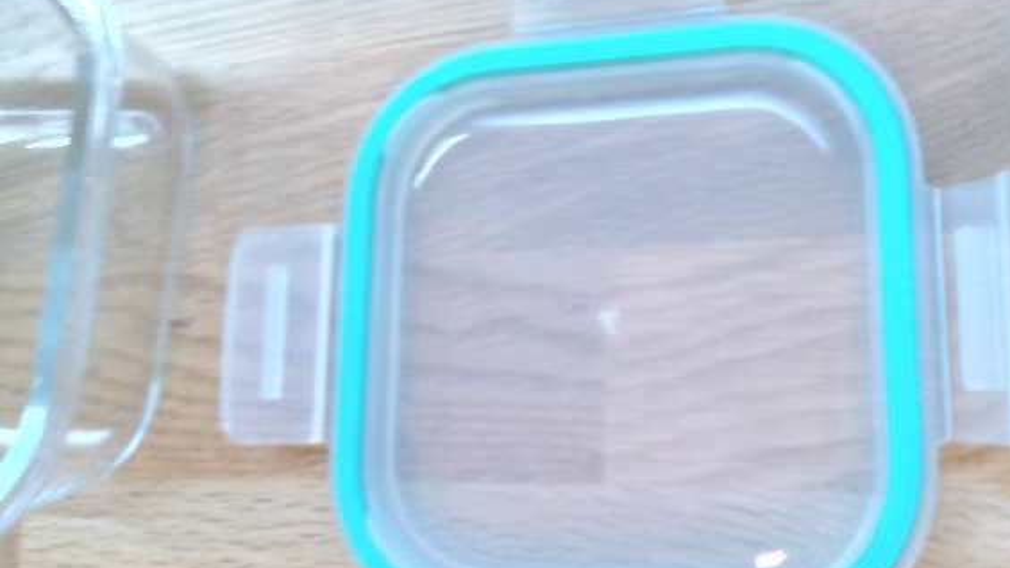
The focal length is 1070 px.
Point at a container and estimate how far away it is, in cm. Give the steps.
Pixel: (665, 317)
Endpoints: (384, 105), (911, 565)
Size in the image = √((911 - 384)² + (565 - 105)²) = 700 px
Actual size ≈ 15.0 cm
Distance = focal length · actual size / size in the image = 1070 · 15.0 / 700 = 22.9 cm
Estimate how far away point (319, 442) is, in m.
0.245
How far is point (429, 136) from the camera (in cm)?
25.4
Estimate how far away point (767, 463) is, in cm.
22.1
